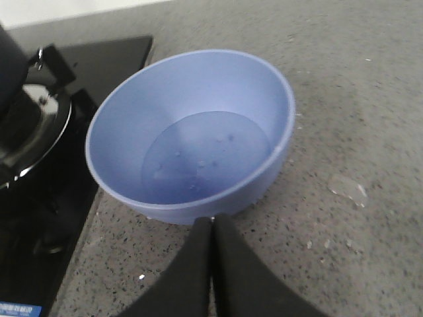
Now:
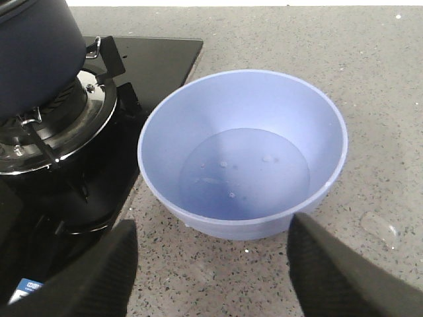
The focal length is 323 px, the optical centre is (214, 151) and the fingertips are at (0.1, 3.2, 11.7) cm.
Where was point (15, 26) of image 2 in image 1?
out of view
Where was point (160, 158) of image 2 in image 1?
[117, 157]
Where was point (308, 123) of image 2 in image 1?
[259, 96]
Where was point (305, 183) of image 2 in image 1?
[266, 155]
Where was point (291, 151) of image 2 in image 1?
[249, 127]
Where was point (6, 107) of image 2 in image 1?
out of view
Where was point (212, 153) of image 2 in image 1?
[172, 143]
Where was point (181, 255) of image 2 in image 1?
[153, 250]
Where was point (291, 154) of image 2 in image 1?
[249, 130]
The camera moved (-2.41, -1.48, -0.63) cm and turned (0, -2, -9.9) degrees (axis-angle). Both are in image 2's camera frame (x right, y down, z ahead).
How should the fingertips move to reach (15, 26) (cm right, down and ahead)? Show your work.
Same point in image 1: out of view, so can't triangulate
Depth ≈ 25.0 cm
Right of the camera ≈ -15.2 cm
Down from the camera ≈ -9.6 cm
Offset = (right, down, depth) - fingertips = (-15.2, -9.6, 25.0) - (0.1, 3.2, 11.7) = (-15.3, -12.8, 13.3) cm
Between the fingers? no
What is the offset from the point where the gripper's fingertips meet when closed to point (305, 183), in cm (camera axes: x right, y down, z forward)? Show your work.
Same point in image 1: (266, 155)
Lens distortion: small
Corrected for the turn = (266, 155) rotated by (0, 2, 9.9) degrees = (276, 165)
Shift in x = 276 - 305 = -29 px
Pixels from centre = 276 - 214 = 62 px
Depth = (focal length × move right - pixels from centre × move ahead) / shift = (323 × (-2.41) - 62 × (-0.63)) / (-29) = (-778.43 - (-39.06)) / (-29) = -739.37 / (-29) = 25.5 cm
Right of the camera = (x - centre x) × depth / focal length = (305 - 214) × 25.5 / 323 = 7.2 cm
Down from the camera = (y - centre y) × depth / focal length = (183 - 151) × 25.5 / 323 = 2.5 cm
Offset = (right, down, depth) - fingertips = (7.2, 2.5, 25.5) - (0.1, 3.2, 11.7) = (7.1, -0.7, 13.8) cm
Between the fingers? no
